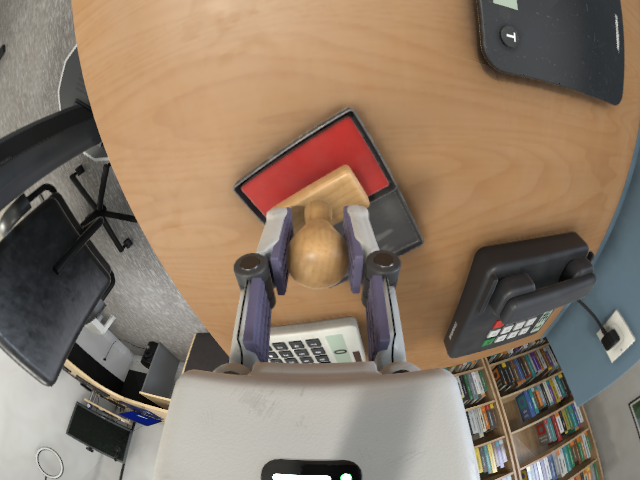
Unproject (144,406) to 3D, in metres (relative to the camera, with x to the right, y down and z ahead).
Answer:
(-1.336, 1.268, 1.333)

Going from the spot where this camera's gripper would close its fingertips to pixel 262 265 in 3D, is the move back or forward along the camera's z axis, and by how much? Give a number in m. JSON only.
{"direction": "back", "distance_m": 0.035}

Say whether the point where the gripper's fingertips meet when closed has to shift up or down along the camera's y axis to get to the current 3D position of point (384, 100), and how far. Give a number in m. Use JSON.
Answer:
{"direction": "up", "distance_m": 0.101}

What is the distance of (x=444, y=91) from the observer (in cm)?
15.5

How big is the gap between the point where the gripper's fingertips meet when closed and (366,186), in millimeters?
78

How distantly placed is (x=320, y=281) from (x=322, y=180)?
6.9 cm

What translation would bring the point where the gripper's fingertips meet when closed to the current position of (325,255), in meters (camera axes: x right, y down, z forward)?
(0.004, 0.007, -0.024)

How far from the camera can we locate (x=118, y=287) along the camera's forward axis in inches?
63.34

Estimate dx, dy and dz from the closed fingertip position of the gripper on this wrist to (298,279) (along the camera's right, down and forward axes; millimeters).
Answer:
(-9, 19, -16)

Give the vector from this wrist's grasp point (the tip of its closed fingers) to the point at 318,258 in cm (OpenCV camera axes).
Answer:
(0.0, 0.8, -2.4)

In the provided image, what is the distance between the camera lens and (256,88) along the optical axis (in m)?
0.158

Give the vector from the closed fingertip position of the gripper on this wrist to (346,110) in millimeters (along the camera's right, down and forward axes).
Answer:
(19, -86, 19)

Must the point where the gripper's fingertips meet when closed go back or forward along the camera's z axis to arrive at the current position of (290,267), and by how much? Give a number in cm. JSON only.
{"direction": "back", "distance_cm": 1.8}

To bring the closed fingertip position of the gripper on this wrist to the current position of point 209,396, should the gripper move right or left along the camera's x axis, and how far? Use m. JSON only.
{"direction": "left", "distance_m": 0.024}

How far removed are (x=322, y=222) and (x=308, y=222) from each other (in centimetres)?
1.0

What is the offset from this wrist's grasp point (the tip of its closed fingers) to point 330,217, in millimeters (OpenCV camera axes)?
(7, -13, 16)

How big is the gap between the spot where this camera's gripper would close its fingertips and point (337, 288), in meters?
0.155

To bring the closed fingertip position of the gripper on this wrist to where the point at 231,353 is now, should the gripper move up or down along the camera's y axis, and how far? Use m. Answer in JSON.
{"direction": "down", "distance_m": 0.039}

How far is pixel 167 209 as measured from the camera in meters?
0.218
